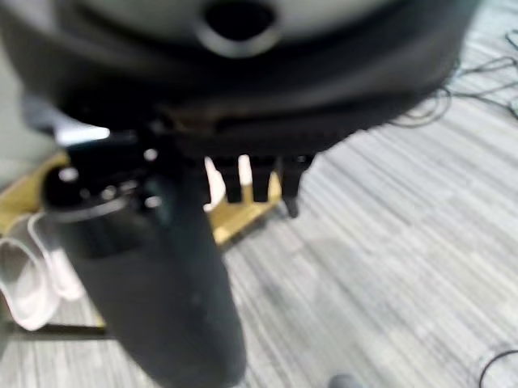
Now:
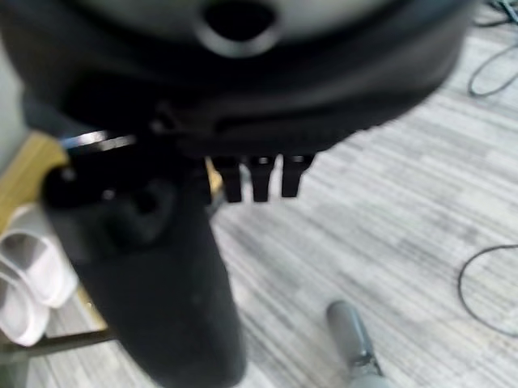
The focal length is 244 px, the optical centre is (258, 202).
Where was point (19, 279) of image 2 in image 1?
[43, 260]
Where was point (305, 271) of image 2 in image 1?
[318, 331]
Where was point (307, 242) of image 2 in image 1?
[328, 301]
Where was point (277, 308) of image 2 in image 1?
[278, 361]
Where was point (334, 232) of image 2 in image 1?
[359, 300]
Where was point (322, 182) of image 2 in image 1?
[358, 243]
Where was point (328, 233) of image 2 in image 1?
[352, 298]
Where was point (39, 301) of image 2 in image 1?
[56, 291]
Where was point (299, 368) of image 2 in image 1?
out of view
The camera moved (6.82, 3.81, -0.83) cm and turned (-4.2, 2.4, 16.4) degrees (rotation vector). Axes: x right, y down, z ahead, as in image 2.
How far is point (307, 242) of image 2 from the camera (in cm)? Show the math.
Same point in image 1: (328, 301)
Lens distortion: small
Without the rotation = (328, 301) rotated by (4.2, -2.4, -16.4) degrees = (337, 259)
Parallax in x = 337 - 307 = 30 px
Pixels from centre = 337 - 258 = 79 px
Depth = (focal length · move right - pixels from centre · move ahead) / parallax = (244 · 6.82 - 79 · (-0.83)) / 30 = (1664.08 - (-65.57)) / 30 = 1729.65 / 30 = 57.7 cm
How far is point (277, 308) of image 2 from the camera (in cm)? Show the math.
Same point in image 1: (278, 361)
Lens distortion: small
Without the rotation = (278, 361) rotated by (4.2, -2.4, -16.4) degrees = (307, 326)
Parallax in x = 307 - 277 = 30 px
Pixels from centre = 307 - 258 = 49 px
Depth = (focal length · move right - pixels from centre · move ahead) / parallax = (244 · 6.82 - 49 · (-0.83)) / 30 = (1664.08 - (-40.67)) / 30 = 1704.75 / 30 = 56.8 cm
